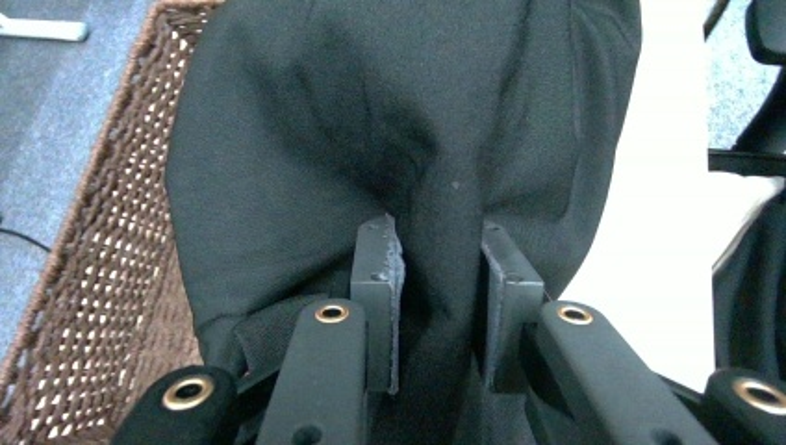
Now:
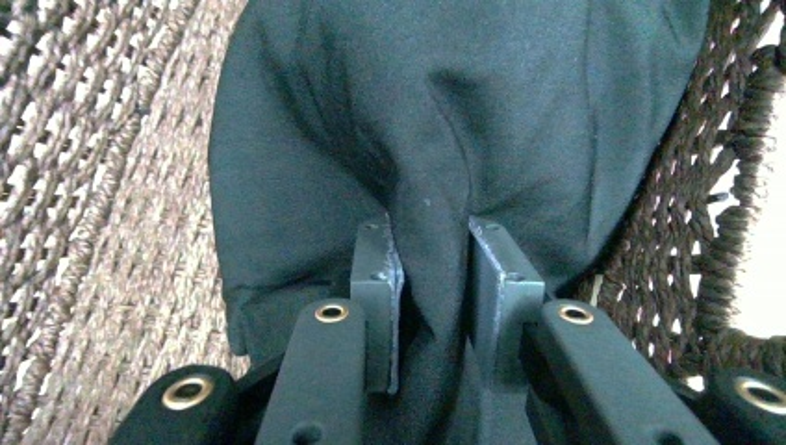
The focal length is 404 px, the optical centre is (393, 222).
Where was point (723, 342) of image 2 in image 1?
hidden
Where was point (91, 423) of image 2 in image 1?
hidden
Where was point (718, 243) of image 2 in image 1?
hidden
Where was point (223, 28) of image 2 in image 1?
hidden
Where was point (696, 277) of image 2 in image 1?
hidden
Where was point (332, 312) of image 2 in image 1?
on the gripper
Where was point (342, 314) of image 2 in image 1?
on the gripper
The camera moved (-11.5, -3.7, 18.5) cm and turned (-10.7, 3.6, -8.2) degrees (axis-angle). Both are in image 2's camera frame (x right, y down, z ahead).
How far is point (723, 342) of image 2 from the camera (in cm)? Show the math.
Match in image 1: hidden, so can't triangulate
Depth by eye ≈ 11.0 cm
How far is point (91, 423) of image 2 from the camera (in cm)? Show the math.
Match in image 1: hidden, so can't triangulate
Depth by eye ≈ 19.3 cm
